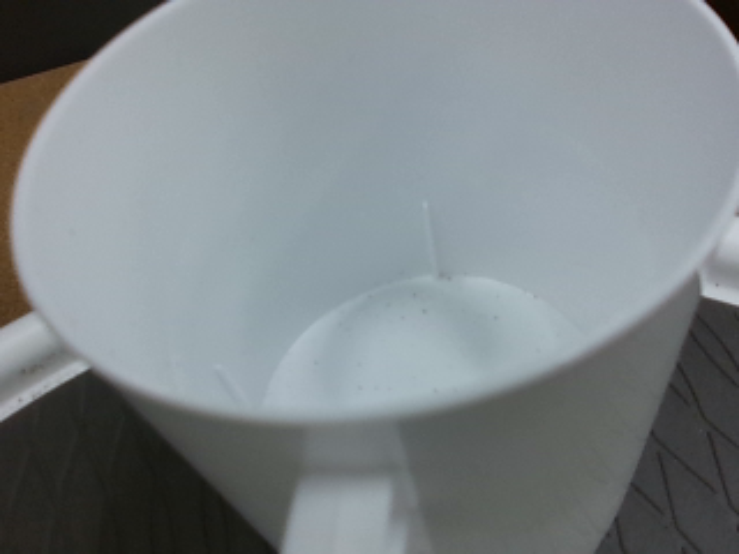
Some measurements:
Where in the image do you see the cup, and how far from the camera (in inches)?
column 382, row 255, 4.9 inches
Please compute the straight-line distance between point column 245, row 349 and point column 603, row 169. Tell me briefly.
~2.4 inches
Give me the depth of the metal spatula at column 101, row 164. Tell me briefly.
I'd need a view that shows the metal spatula, and this one doesn't.
